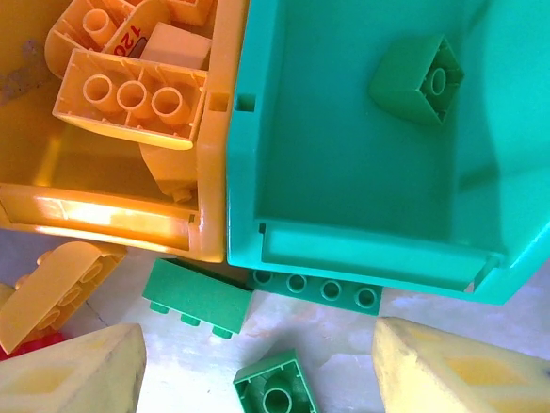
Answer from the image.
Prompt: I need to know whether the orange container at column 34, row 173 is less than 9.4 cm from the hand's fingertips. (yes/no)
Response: No

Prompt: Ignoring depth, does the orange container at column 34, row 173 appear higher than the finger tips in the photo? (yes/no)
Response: Yes

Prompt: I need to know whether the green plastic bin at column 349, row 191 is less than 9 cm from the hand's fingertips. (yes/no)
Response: No

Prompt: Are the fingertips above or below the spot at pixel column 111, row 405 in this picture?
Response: Above

